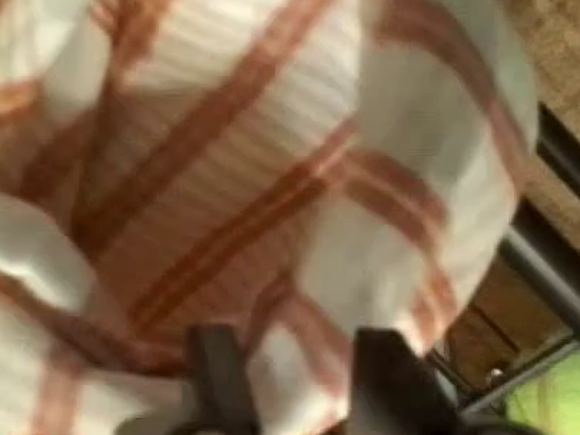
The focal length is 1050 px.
1. how far apart the point at (152, 166) and the point at (267, 362)
Answer in mm. Roughly is fine. Tell me briefly.
The estimated distance from the point at (267, 362) to the point at (152, 166) is 82 millimeters.
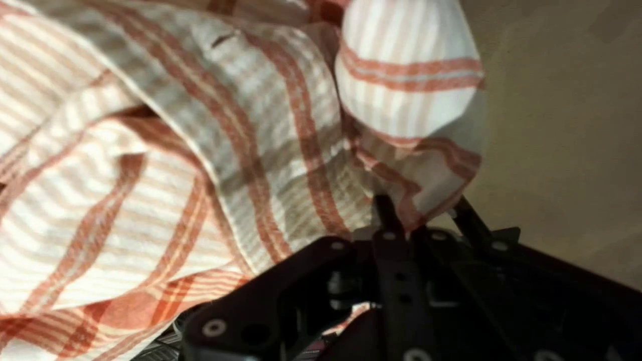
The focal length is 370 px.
2. how far apart the point at (462, 171) and the point at (399, 143)
Answer in mm. Roughly is fine. Tell me briefly.
The estimated distance from the point at (399, 143) to the point at (462, 171) is 27 millimeters.
